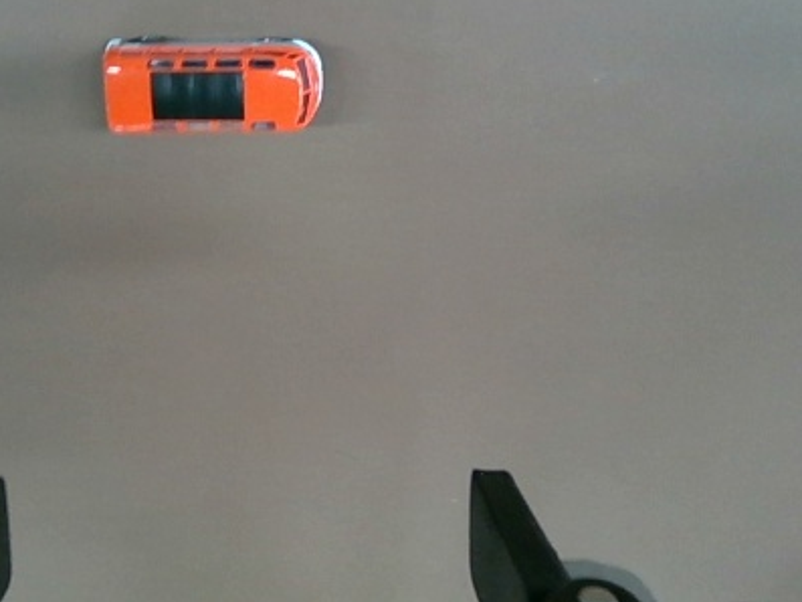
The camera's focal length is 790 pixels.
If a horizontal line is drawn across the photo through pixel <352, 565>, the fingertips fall above it.
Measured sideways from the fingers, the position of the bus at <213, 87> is 3.3 cm left.
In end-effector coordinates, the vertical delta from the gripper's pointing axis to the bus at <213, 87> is 9.6 cm up.
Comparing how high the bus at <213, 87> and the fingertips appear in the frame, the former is higher.
